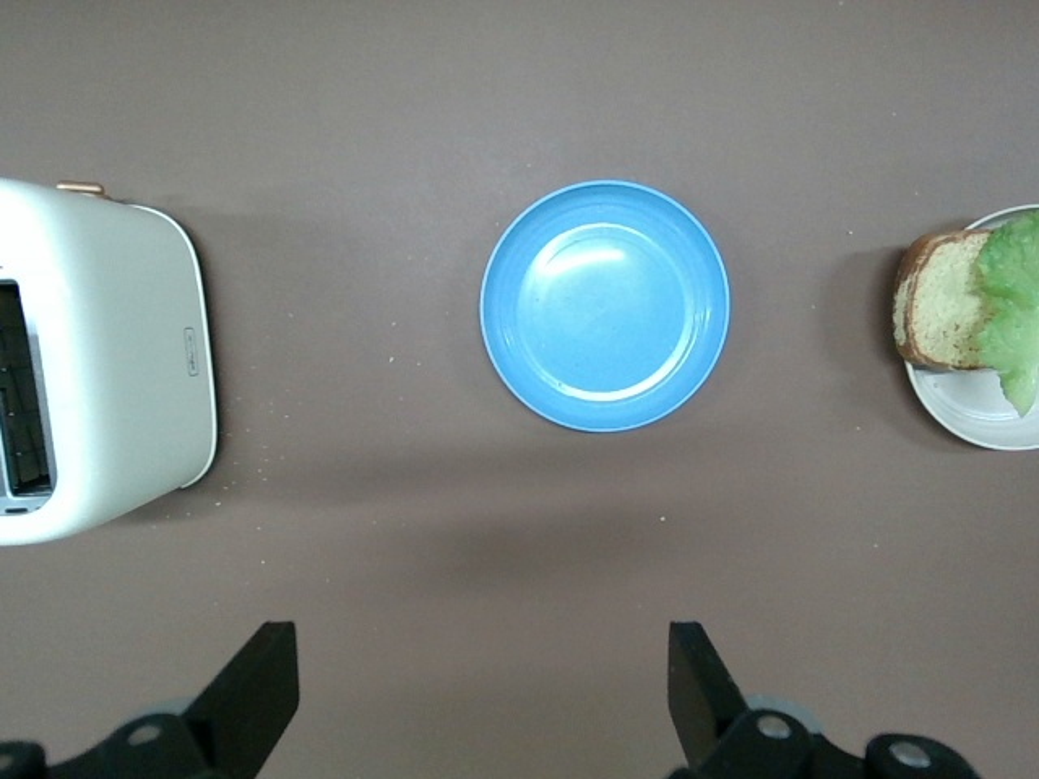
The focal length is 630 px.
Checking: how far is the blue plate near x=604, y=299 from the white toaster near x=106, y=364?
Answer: 35.3 cm
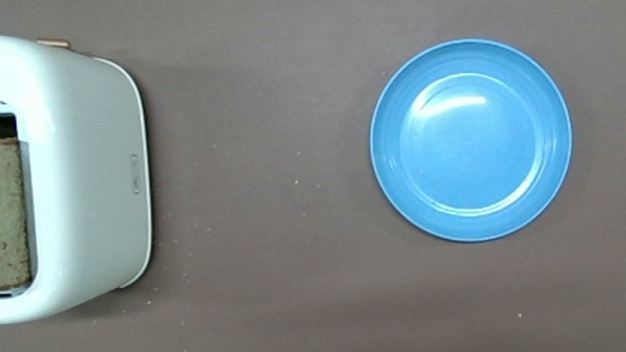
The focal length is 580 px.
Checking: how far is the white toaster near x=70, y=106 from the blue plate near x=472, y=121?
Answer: 35.6 cm
